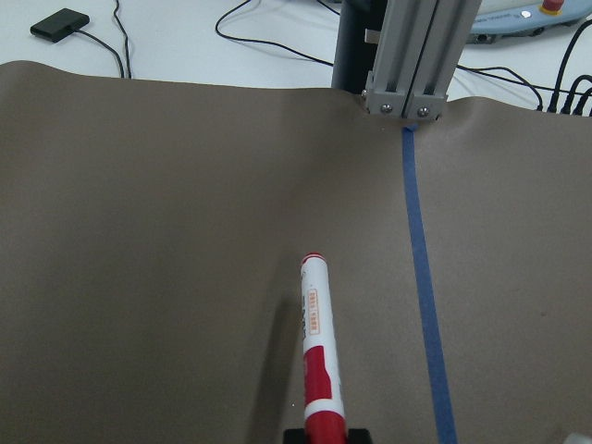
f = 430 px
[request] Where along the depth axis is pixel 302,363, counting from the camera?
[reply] 9.7 inches
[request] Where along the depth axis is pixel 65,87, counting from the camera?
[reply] 15.4 inches
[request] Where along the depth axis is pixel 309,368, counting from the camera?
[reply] 6.8 inches
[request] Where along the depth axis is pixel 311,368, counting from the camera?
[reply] 6.8 inches
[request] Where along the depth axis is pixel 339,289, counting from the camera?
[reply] 11.0 inches
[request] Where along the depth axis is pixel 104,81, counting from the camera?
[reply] 15.7 inches
